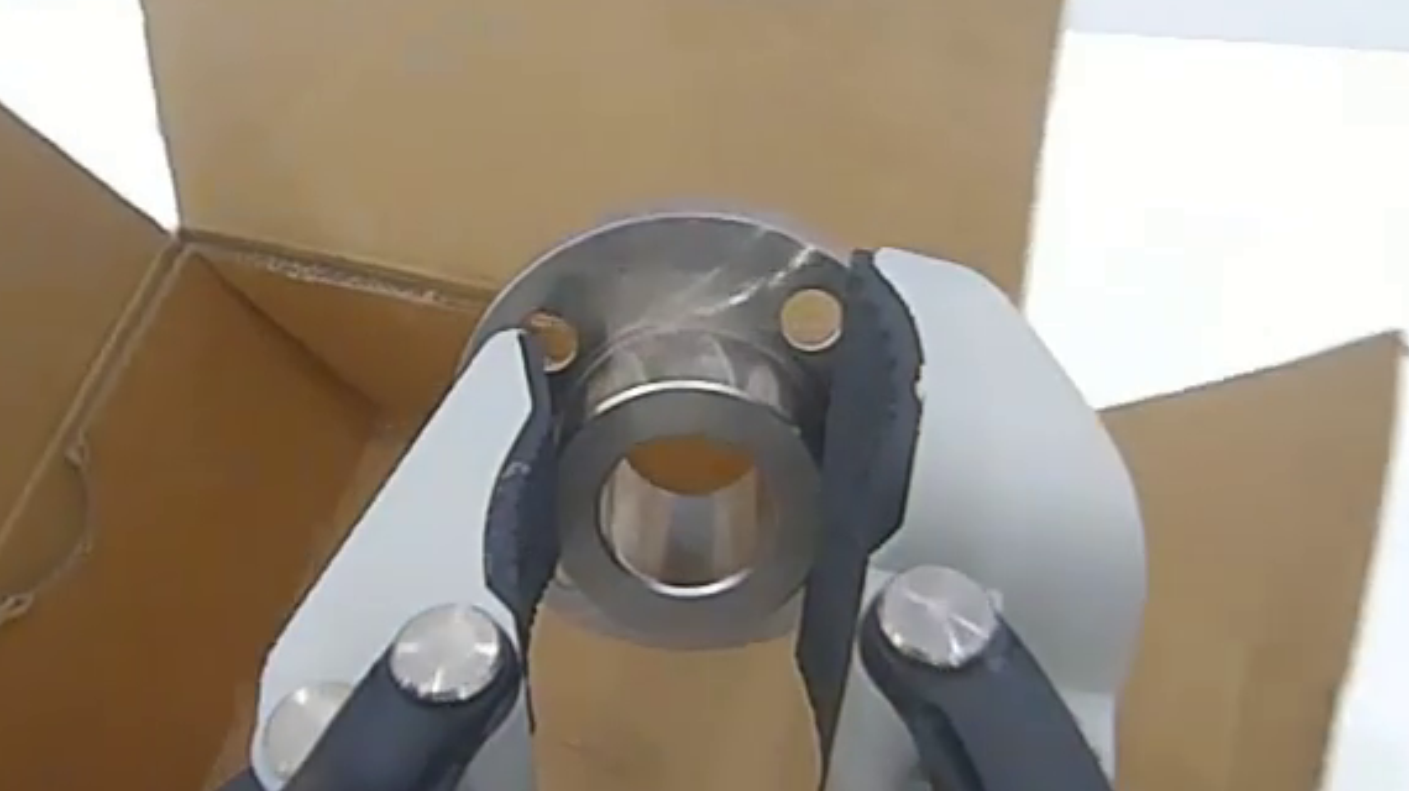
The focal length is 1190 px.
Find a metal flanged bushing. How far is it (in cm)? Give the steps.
Pixel: (688, 337)
Endpoints: (622, 636), (673, 214)
Size in the image = √((673 − 622)² + (636 − 214)²) = 425 px
Physical size ≈ 4.9 cm
Depth = focal length × physical size ÷ size in the image = 1190 × 4.9 ÷ 425 = 13.7 cm
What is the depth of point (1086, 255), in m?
0.505
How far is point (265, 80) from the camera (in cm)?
39.6
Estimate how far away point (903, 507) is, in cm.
10.3
